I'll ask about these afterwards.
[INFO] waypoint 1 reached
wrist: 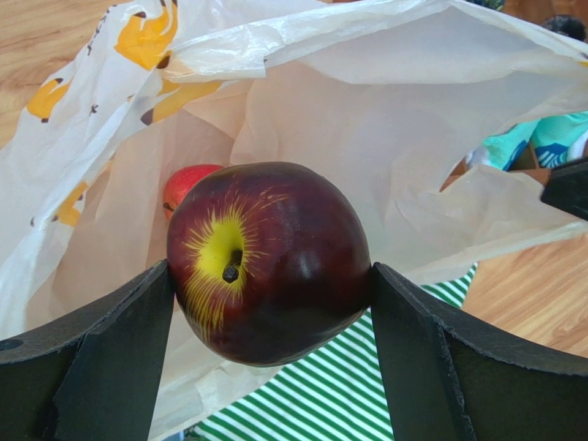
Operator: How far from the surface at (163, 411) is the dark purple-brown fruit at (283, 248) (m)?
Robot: 0.156 meters.
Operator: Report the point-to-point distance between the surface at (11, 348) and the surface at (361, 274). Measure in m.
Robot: 0.098 meters.
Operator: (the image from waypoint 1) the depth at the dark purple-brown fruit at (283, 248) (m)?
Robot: 0.120 meters.
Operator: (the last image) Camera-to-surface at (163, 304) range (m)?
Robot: 0.127 meters.
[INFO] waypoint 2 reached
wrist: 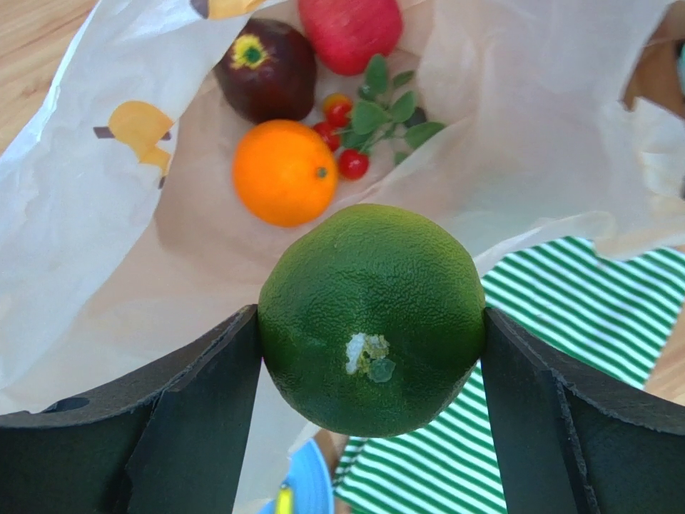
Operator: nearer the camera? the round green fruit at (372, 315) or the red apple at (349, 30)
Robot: The round green fruit.
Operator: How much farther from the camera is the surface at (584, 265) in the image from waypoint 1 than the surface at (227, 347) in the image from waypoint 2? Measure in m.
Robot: 0.355 meters.
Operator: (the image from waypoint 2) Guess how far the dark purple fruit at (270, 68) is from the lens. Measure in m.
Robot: 0.309 meters.
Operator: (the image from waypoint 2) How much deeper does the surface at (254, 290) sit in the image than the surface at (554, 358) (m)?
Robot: 0.286 meters.
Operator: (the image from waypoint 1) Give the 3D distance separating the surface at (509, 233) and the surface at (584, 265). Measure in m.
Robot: 0.360 meters.
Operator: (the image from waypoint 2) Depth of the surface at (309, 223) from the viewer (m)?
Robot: 0.370 meters.
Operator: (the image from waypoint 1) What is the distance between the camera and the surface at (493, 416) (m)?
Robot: 0.066 meters.
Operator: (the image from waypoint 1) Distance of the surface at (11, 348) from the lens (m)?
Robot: 0.070 meters.
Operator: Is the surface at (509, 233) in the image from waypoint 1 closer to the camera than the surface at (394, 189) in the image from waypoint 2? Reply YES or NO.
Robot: YES.
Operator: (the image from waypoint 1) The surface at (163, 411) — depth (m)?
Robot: 0.218 meters.
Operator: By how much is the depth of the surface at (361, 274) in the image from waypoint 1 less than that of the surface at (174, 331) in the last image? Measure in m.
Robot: 0.252 meters.
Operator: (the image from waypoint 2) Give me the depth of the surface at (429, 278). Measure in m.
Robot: 0.125 meters.
